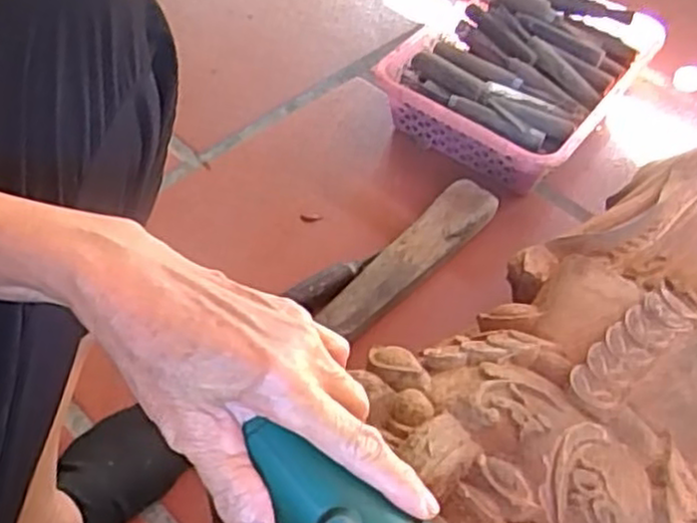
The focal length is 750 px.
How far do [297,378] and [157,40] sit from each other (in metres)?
0.23

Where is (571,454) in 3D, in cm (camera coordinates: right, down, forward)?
(12.4, 10.7, 41.9)

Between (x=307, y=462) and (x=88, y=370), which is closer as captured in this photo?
(x=307, y=462)

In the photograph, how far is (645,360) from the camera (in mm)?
468

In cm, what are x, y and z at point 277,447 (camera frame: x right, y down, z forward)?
(-2.9, 7.5, 30.8)

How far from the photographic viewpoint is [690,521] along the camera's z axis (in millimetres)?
431

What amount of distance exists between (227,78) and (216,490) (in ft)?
2.40

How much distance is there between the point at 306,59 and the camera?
976 millimetres

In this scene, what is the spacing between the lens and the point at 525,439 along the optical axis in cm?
42.3

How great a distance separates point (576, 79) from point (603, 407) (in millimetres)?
504

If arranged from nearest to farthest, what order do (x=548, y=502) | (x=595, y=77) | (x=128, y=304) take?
(x=128, y=304), (x=548, y=502), (x=595, y=77)

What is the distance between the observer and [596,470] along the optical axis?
1.362ft

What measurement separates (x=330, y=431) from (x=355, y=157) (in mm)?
599

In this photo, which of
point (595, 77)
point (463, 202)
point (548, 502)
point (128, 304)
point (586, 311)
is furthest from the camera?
point (595, 77)

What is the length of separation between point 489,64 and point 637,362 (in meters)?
0.50

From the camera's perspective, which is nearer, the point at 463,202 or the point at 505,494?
the point at 505,494

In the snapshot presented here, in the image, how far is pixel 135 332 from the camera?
295 millimetres

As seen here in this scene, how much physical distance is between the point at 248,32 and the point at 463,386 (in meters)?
0.71

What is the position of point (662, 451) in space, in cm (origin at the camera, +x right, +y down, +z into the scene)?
(18.7, 11.3, 44.7)

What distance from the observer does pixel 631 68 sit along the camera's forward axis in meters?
0.87

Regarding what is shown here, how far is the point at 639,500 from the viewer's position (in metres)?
0.42

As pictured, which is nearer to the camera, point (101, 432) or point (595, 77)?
point (101, 432)

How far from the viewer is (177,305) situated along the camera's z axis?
30.1 centimetres
